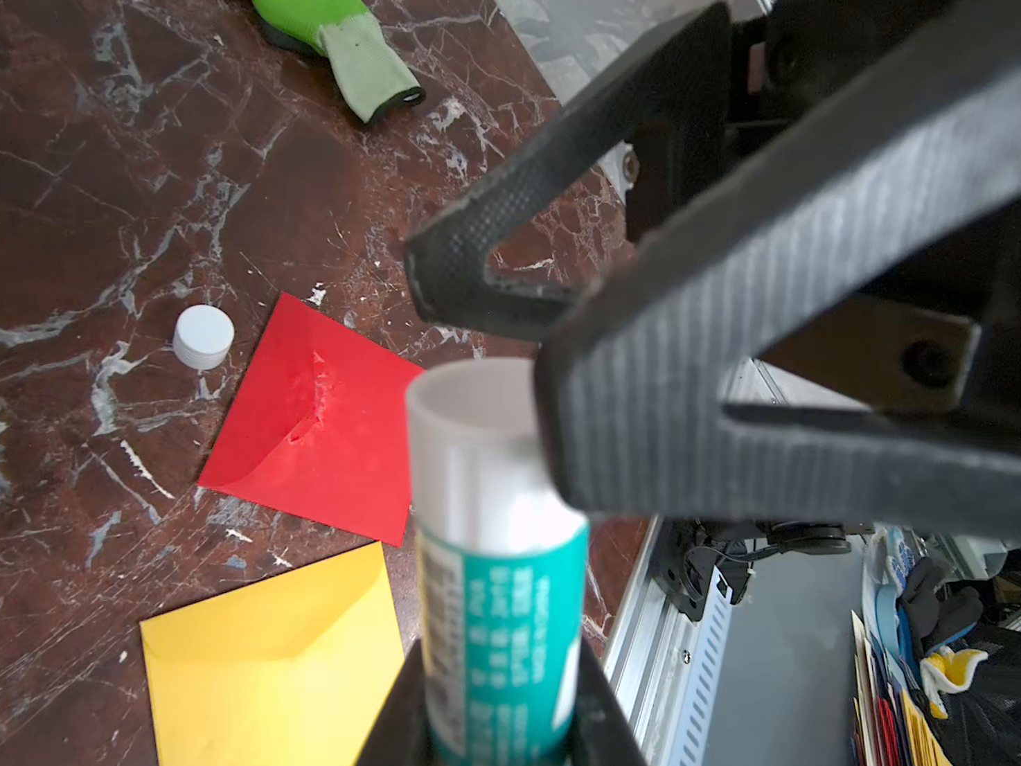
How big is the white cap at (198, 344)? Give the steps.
Actual size ≈ 3.0 cm
Edges: (190, 368), (213, 307)
Size in pixels = √((213 - 190)² + (368 - 307)²) = 65 px
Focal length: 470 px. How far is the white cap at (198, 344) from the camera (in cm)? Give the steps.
Depth = focal length · actual size / size in pixels = 470 · 3.0 / 65 = 21.7 cm
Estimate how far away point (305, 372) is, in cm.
26.2
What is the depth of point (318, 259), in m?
0.295
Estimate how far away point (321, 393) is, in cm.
26.7
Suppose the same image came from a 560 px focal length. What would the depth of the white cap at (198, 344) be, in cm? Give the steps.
Depth = focal length · actual size / size in pixels = 560 · 3.0 / 65 = 25.8 cm
